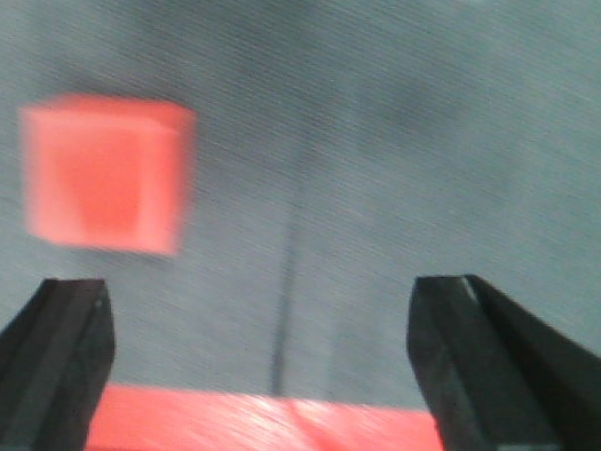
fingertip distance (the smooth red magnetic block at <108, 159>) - 5.2 cm
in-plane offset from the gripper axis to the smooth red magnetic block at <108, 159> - left by 3.6 cm, up by 2.0 cm
